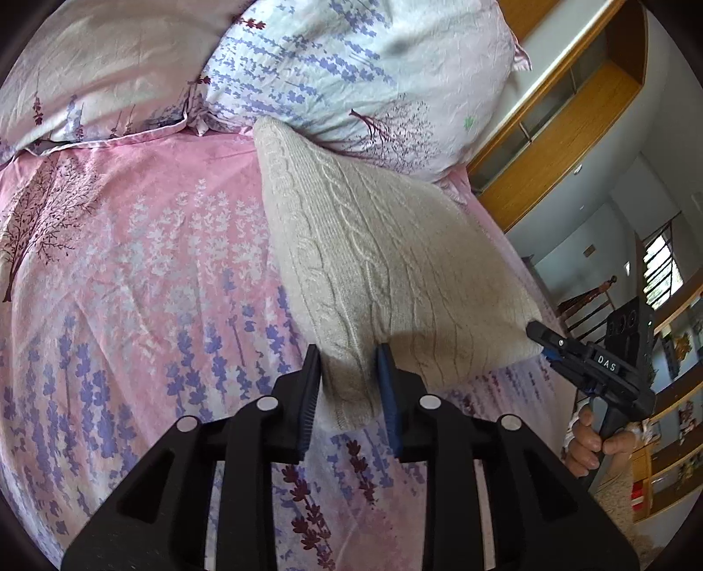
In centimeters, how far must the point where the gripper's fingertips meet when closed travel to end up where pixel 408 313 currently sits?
3.9

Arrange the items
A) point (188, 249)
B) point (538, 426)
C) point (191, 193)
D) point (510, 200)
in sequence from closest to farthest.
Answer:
point (188, 249) < point (191, 193) < point (538, 426) < point (510, 200)

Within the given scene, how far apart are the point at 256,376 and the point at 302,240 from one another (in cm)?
7.0

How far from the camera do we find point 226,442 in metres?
0.061

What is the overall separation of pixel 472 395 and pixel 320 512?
0.155 m

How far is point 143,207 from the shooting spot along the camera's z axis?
0.132 meters

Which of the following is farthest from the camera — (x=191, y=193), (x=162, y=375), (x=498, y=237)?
(x=498, y=237)

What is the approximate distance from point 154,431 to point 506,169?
1.834 metres

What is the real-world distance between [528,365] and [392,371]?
0.922 feet

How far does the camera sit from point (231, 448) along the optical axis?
5.5cm

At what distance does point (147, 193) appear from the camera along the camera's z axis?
0.458ft

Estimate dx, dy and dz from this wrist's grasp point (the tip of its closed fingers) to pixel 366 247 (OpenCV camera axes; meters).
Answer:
(0.009, -0.056, 0.009)

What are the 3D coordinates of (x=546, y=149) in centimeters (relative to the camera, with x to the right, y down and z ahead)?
(116.1, -81.2, 112.6)

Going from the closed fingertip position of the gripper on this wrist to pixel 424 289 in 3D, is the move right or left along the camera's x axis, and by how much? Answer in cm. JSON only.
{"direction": "right", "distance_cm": 4.4}

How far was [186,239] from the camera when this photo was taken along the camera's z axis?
14.0cm

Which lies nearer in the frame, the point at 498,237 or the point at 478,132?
the point at 478,132

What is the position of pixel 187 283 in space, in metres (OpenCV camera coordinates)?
(-0.088, -0.002, 0.127)

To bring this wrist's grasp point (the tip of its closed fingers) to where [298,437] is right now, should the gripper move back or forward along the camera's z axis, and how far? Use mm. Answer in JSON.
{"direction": "back", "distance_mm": 66}

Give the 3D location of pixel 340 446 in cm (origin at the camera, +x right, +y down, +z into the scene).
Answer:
(-0.5, 8.4, 12.5)

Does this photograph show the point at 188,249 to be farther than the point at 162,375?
Yes

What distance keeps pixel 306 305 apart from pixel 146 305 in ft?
0.274

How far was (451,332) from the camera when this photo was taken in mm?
154

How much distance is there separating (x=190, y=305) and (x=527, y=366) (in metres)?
0.350

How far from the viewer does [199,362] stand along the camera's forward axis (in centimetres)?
10.9

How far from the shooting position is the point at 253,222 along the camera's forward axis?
17.5 centimetres

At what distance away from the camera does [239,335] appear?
0.418ft
